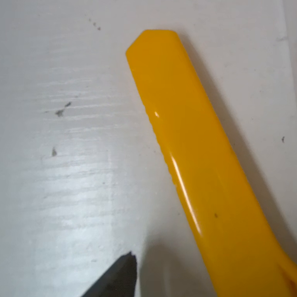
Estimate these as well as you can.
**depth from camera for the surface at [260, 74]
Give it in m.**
0.103 meters.

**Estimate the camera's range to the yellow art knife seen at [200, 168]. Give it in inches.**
3.8 inches.

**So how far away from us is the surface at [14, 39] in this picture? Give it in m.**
0.130 meters.

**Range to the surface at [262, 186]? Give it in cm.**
10.2 centimeters.

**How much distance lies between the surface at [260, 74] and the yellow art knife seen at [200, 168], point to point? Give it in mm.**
47 millimeters.

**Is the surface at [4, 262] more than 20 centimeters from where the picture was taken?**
No.

